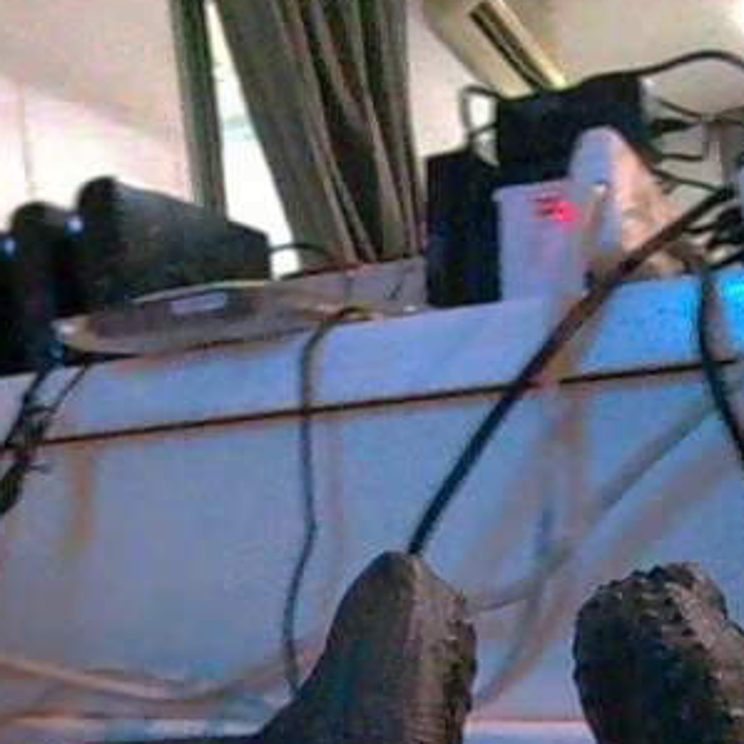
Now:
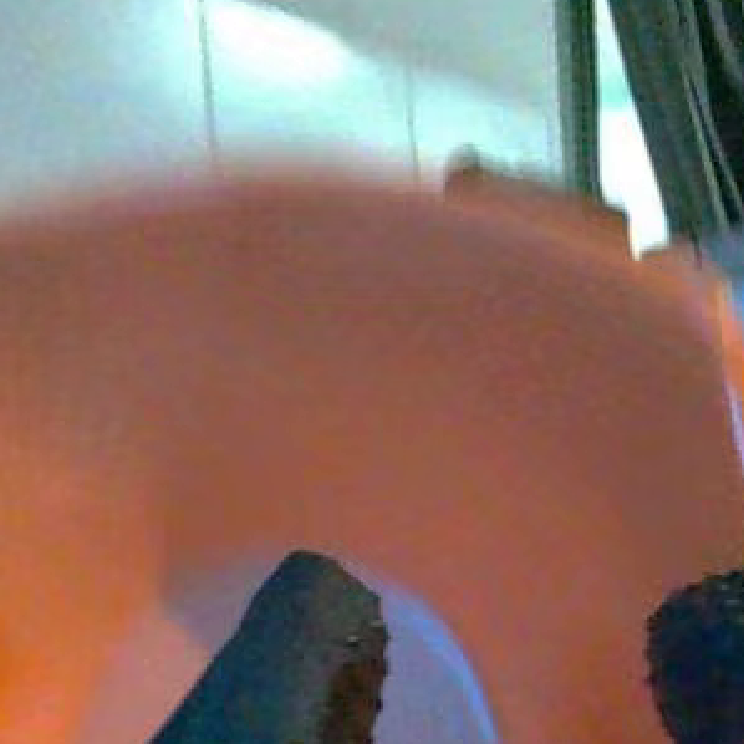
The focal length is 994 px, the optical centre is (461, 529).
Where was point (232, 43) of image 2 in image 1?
out of view
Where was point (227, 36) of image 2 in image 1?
out of view
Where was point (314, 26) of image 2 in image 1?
out of view
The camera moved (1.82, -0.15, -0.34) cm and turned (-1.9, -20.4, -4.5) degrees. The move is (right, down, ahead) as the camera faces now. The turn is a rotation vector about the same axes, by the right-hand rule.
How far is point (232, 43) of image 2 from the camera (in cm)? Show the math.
In image 1: out of view, so can't triangulate
Depth: about 94.2 cm
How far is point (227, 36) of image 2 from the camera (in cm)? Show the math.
In image 1: out of view, so can't triangulate
Depth: about 94.0 cm
